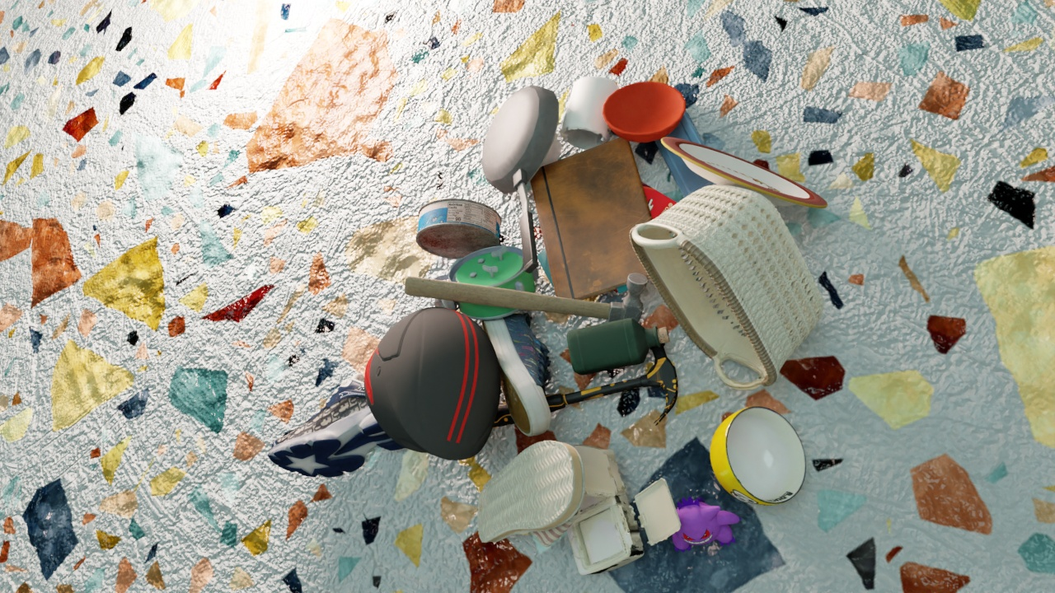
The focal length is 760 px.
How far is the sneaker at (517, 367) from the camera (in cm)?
105.6
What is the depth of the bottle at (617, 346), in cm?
101.9
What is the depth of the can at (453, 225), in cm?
116.9
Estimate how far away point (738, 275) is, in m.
0.863
